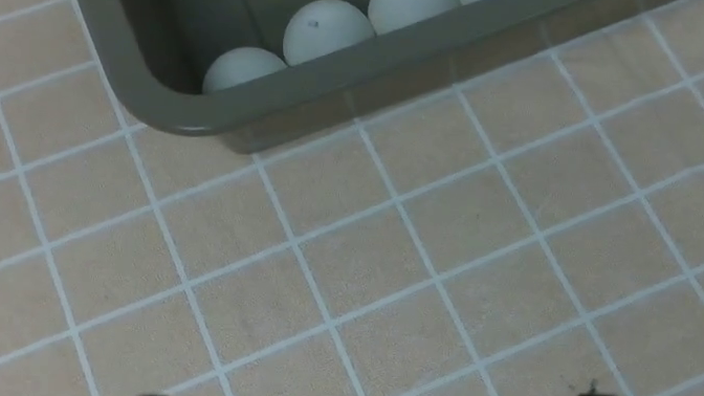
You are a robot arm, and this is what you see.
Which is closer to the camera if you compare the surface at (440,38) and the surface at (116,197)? The surface at (440,38) is closer.
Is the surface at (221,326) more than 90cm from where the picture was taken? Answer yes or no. no
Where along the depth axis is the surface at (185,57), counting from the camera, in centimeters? The depth is 42.7cm.
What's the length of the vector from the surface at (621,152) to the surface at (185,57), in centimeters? Just about 19.7cm.
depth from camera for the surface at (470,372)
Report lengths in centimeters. That's 36.9cm.
